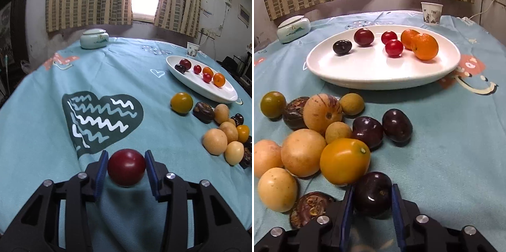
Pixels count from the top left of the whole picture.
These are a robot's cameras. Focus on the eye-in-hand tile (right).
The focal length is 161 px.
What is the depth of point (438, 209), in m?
0.113
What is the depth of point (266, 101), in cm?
17.5
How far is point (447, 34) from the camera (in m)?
0.317
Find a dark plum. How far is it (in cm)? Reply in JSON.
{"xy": [372, 194], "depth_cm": 10.7}
